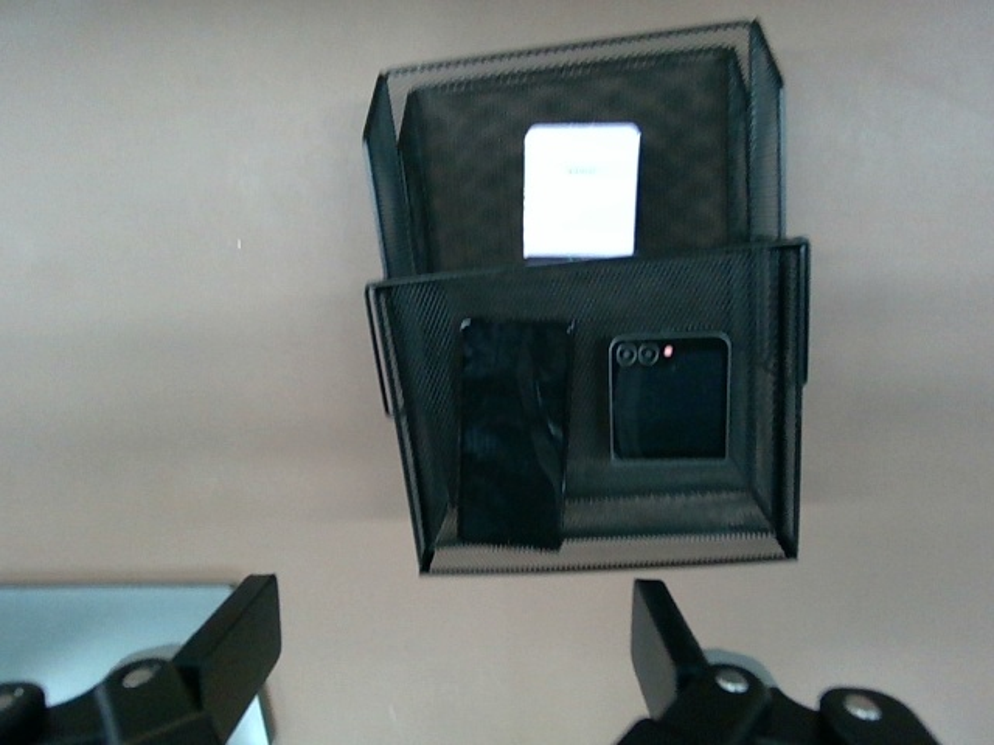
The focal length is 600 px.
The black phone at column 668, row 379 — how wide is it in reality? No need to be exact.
0.07 m

